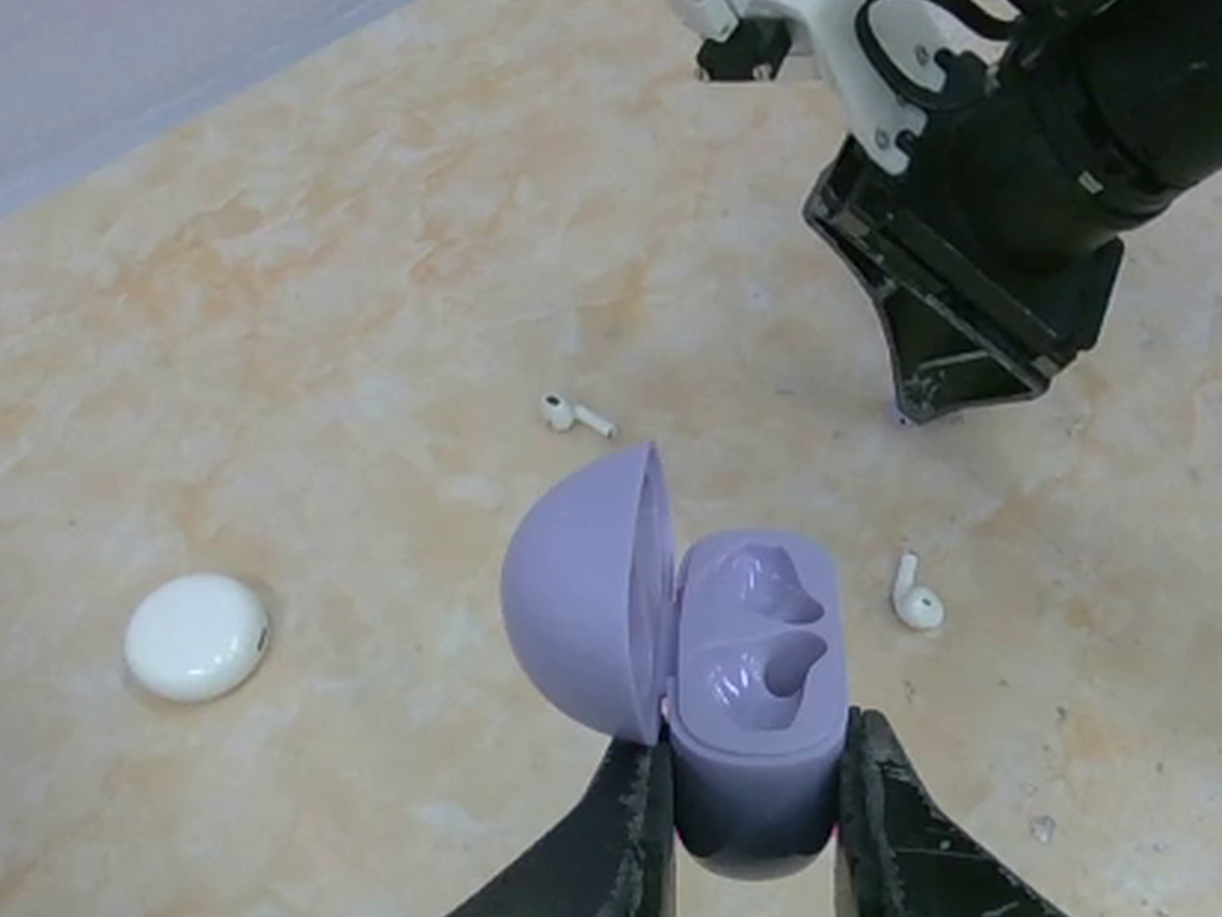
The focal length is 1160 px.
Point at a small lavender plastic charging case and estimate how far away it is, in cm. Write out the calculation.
Pixel: (731, 648)
Opposite edges: (558, 487), (835, 785)
Size in pixels = √((835 - 558)² + (785 - 487)²) = 407 px
Physical size ≈ 4.5 cm
Distance = focal length × physical size / size in pixels = 1160 × 4.5 / 407 = 12.8 cm
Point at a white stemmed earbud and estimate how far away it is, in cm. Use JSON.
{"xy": [559, 411], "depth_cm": 47.0}
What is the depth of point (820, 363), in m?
0.49
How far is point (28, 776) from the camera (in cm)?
40.8
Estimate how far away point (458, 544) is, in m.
0.45
